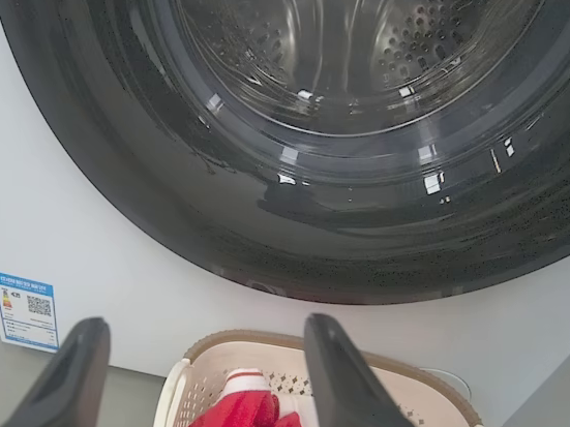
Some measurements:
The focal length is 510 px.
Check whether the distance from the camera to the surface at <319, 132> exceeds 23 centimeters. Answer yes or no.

yes

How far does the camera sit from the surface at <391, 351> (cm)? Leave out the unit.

51.7

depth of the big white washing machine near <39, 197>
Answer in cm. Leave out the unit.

43.1

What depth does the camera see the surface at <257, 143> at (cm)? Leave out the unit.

41.6

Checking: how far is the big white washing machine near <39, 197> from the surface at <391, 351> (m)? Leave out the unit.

0.371

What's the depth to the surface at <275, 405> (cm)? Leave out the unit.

47.6

